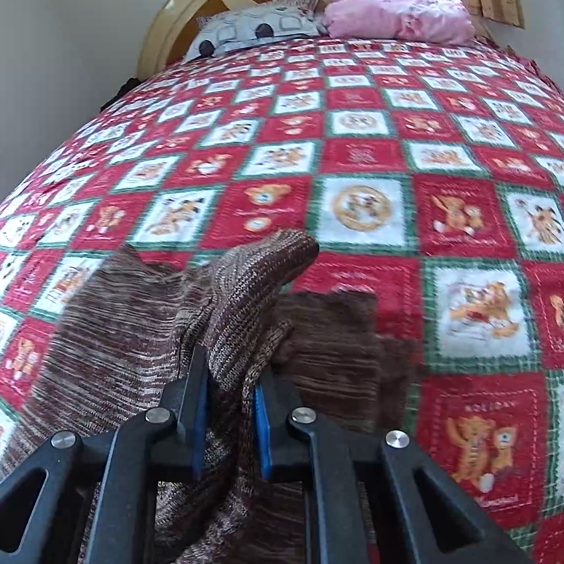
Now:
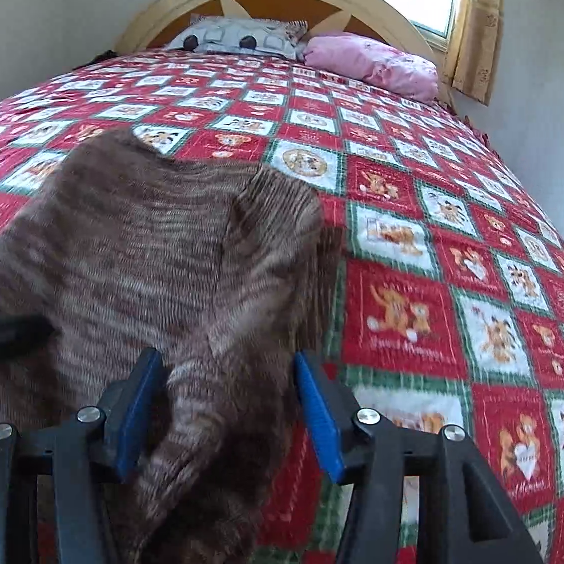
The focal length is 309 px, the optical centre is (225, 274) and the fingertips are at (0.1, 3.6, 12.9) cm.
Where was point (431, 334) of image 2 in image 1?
[512, 471]
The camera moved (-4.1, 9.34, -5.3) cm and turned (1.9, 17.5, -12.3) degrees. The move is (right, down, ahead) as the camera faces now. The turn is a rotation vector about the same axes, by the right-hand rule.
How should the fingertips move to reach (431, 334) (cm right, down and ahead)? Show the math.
Same point in image 1: (512, 471)
Lens distortion: too large to triangulate
Depth ≈ 16.6 cm
Right of the camera ≈ 13.5 cm
Down from the camera ≈ 3.9 cm
From the fingertips = (right, down, depth) − fingertips = (13.5, 3.9, 16.6) − (0.1, 3.6, 12.9) = (13.4, 0.3, 3.7) cm
Between the fingers? no
